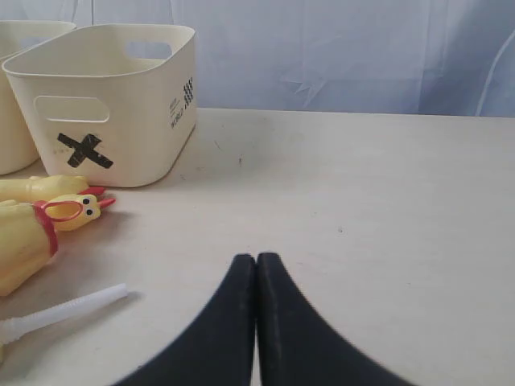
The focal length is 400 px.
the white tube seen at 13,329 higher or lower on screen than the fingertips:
lower
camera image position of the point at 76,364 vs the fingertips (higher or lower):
lower
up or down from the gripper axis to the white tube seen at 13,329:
down
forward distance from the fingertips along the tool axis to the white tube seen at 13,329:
139 millimeters
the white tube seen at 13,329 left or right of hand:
left
